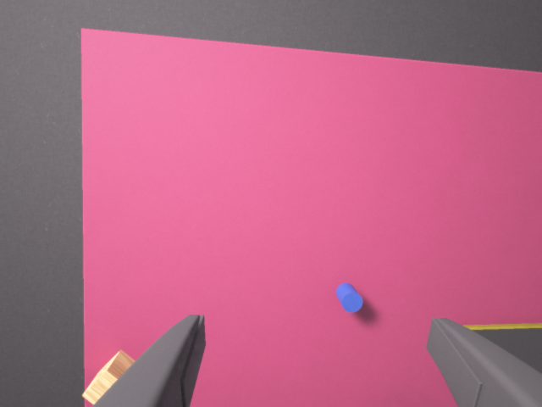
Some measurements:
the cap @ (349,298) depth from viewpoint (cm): 32.8
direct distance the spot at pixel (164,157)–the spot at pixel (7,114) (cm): 100.8
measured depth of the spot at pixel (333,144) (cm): 32.9
